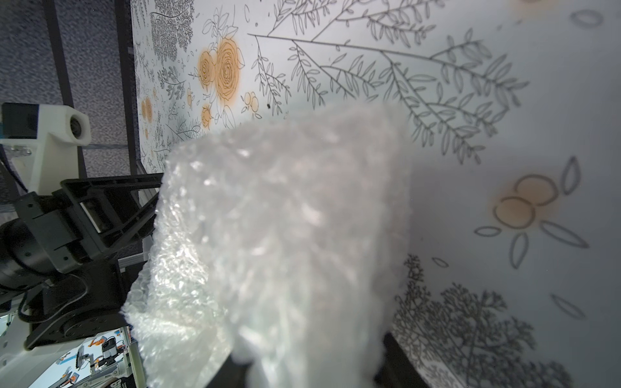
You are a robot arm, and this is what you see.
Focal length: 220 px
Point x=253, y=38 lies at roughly 6 inches from the camera.
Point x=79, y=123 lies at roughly 8 inches from the camera.
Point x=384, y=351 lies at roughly 3 inches from the camera.
